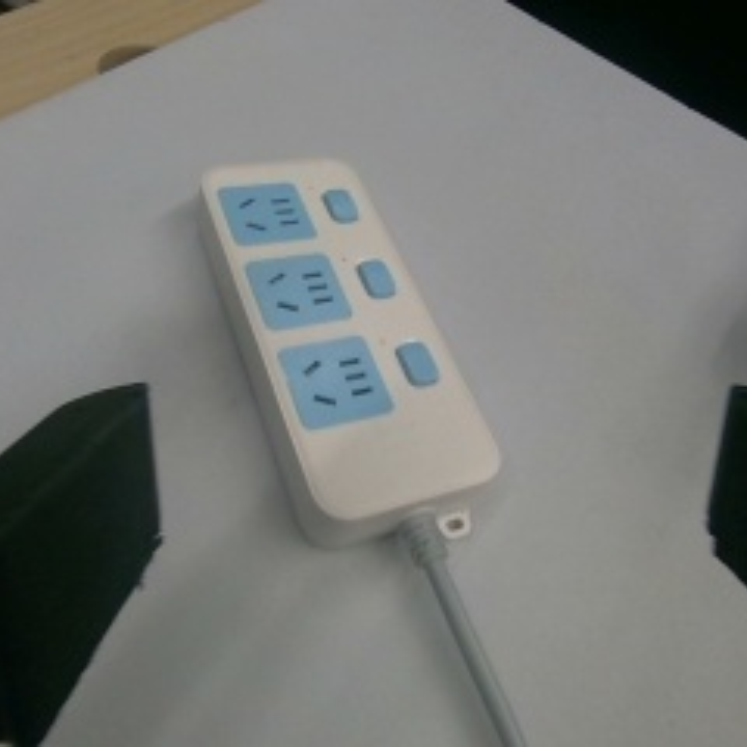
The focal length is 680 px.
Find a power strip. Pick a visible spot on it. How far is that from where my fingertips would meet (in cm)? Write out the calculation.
Where the fingertips would meet: at (431, 418), depth ≈ 11.4 cm
Power strip: at (384, 446), depth ≈ 23.0 cm
Forward = object depth - fingertip depth = 23.0 - 11.4 = 11.6 cm
Right of the fingertips ≈ -0.6 cm
Down from the fingertips ≈ 1.7 cm
Distance = sqrt(forward^2 + right^2 + down^2) = sqrt(11.6^2 + (-0.6)^2 + 1.7^2) = 11.7 cm
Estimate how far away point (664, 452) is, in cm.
29.5
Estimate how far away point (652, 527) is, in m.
0.272
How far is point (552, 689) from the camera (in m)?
0.228
